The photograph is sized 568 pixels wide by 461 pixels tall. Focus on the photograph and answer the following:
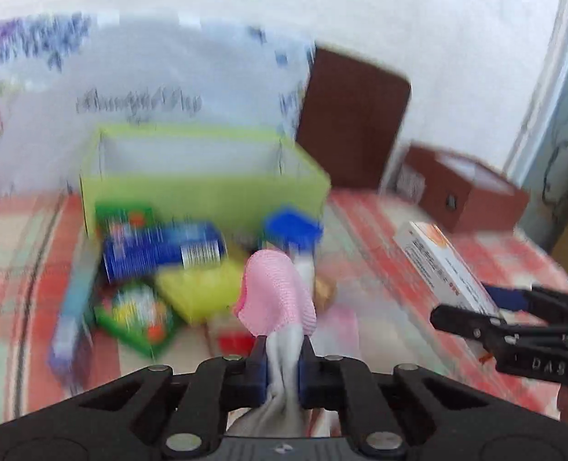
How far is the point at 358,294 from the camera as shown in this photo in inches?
15.22

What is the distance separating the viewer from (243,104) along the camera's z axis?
0.467m

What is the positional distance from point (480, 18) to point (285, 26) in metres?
0.446

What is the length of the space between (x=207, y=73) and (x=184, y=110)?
6.1 centimetres

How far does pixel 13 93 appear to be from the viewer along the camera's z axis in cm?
31.2

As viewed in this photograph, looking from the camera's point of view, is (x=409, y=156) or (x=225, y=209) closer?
(x=225, y=209)

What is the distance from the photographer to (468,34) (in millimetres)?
544

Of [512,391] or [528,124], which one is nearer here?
[512,391]

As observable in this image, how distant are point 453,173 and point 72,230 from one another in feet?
1.960

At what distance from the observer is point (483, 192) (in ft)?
1.733

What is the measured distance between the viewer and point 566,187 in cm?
104.2

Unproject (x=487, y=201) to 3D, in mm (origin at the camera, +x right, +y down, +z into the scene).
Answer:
(376, -61, 550)

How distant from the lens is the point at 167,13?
359 mm

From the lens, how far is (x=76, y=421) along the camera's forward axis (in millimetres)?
55

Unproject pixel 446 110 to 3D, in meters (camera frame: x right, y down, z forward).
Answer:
(0.347, -0.265, 0.641)

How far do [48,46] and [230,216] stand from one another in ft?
1.090

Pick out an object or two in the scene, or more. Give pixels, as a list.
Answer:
- glove [276,298]

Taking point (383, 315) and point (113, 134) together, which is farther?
point (113, 134)
